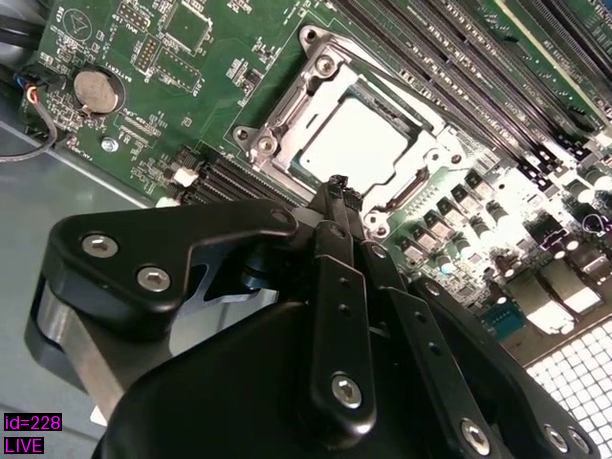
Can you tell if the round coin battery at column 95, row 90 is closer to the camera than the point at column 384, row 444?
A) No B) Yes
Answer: A
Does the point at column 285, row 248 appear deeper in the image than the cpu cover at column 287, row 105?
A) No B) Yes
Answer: A
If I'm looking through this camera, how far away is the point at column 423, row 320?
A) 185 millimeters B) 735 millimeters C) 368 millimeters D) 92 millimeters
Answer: D
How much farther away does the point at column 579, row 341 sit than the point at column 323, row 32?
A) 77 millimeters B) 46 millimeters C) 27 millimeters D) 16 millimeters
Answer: B
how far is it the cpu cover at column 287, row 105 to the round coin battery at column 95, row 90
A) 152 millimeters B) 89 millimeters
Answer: B
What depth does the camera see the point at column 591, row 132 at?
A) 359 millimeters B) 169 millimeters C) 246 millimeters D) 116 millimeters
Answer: B
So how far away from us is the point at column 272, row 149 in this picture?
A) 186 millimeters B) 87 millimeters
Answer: A
